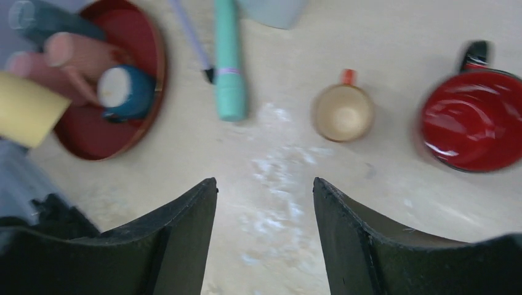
- If the red mug near (470, 125) and the blue mug near (125, 85) got mixed up and traded places, where would the blue mug near (125, 85) sit relative to the red mug near (470, 125) afterward, left or right?
[A] right
[B] left
- [A] right
- The arm sets a ruler down so it separates the red mug near (470, 125) from the blue mug near (125, 85). Which side of the ruler is the blue mug near (125, 85) on in the image, left or right?
[A] right
[B] left
- [B] left
- To close the horizontal gap between the pink mug near (80, 55) and the gripper by moving only the gripper, should it be shifted right or left?
[A] right
[B] left
- [B] left
